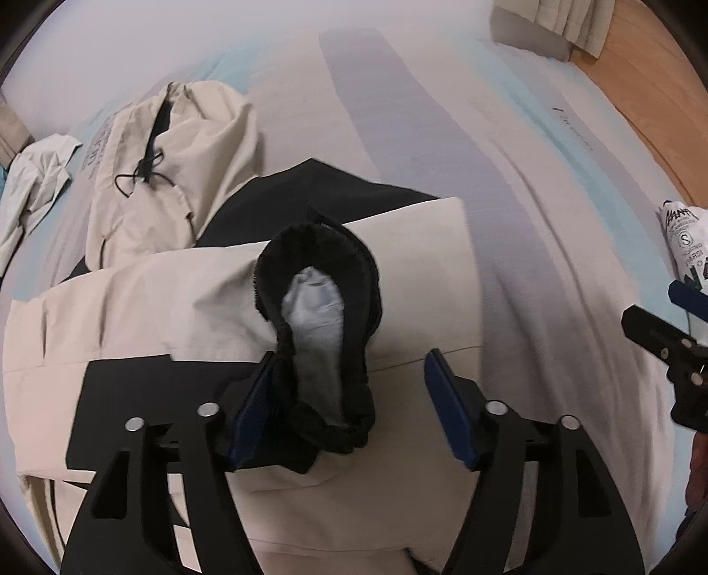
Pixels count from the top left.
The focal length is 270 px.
Operator: How far from the camera would you say the spot at x=125, y=331 is?
Robot: 160 mm
Operator: Give the depth of the spot at x=122, y=234 relative to the camera.
Robot: 199 mm
Operator: Which has the larger depth value, the spot at x=344, y=141 or the spot at x=255, y=129?
Robot: The spot at x=344, y=141
Operator: Less than 60 mm from the camera: is that where the spot at x=236, y=305 is? Write 1 for yes and 0 for no.
Robot: 0
Operator: How far back from the lens is the spot at x=347, y=111?
Robot: 307 mm
